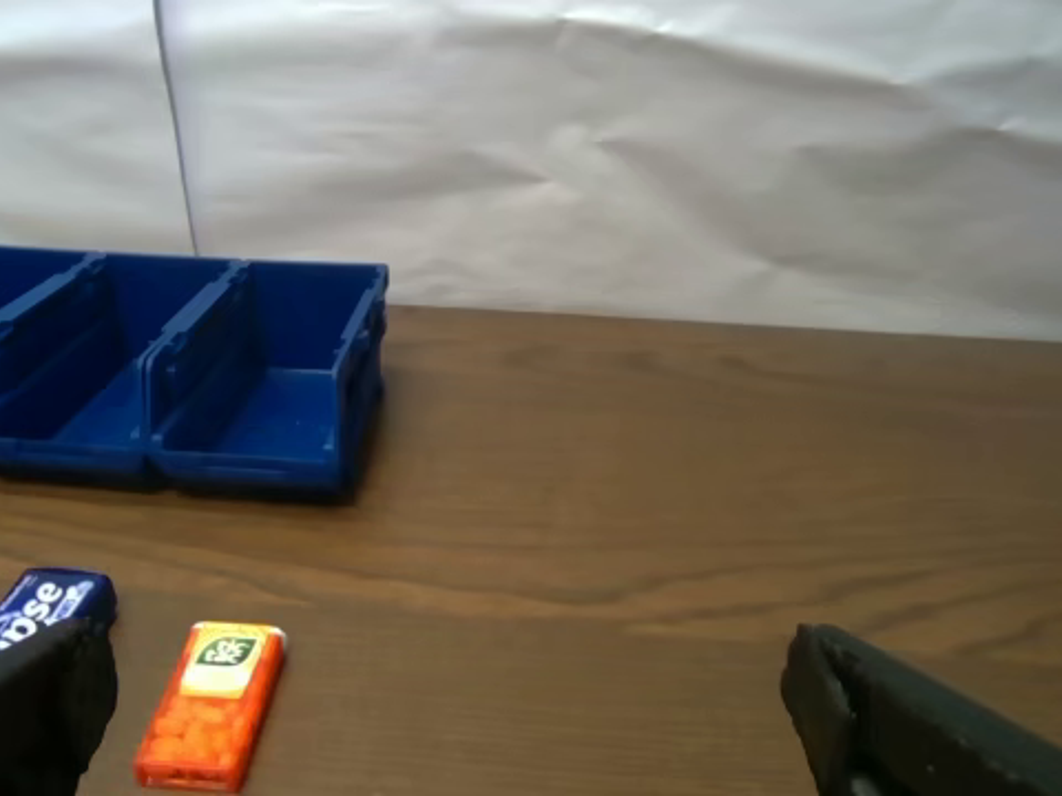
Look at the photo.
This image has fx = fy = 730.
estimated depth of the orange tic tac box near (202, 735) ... 25.5 centimetres.
